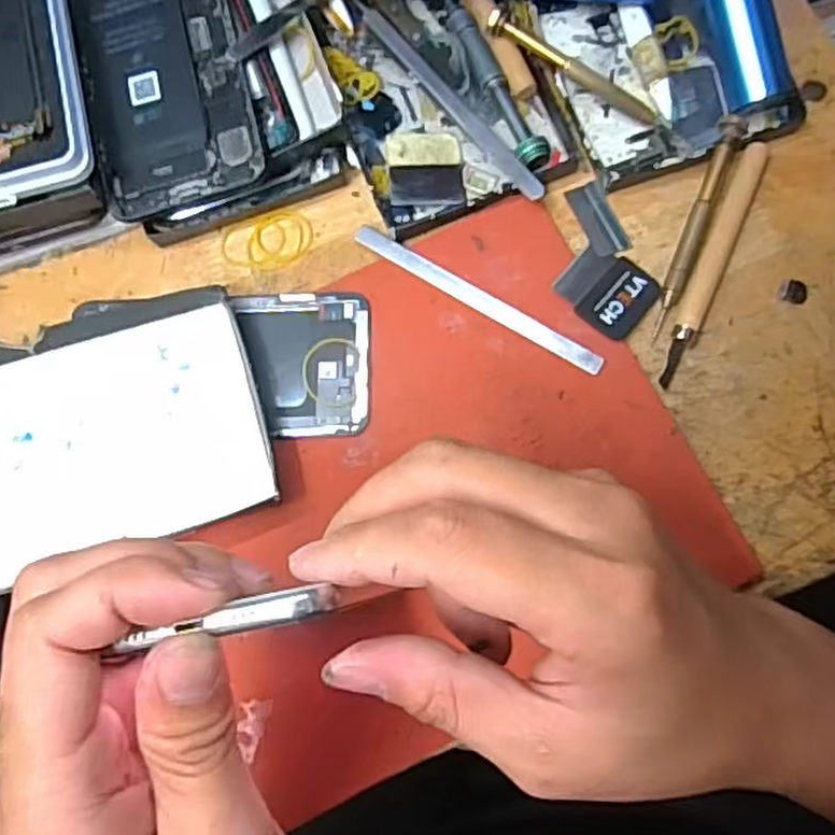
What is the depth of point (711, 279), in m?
0.353
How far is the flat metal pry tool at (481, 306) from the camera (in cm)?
35.9
